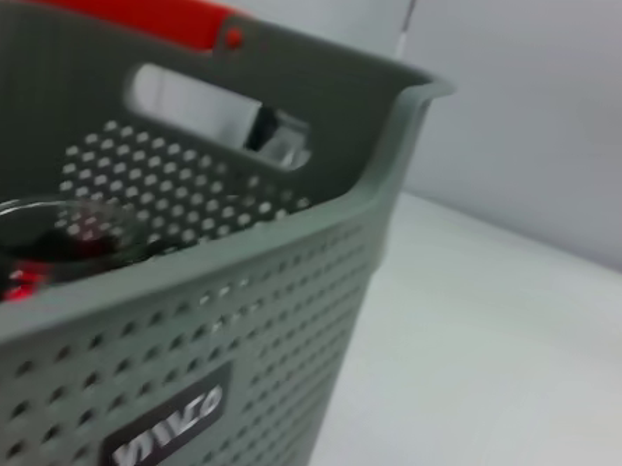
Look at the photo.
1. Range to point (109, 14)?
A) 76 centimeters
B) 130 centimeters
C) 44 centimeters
C
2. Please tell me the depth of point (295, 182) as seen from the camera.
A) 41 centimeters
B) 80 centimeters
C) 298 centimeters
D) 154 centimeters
A
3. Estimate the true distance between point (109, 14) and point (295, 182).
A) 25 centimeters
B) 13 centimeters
B
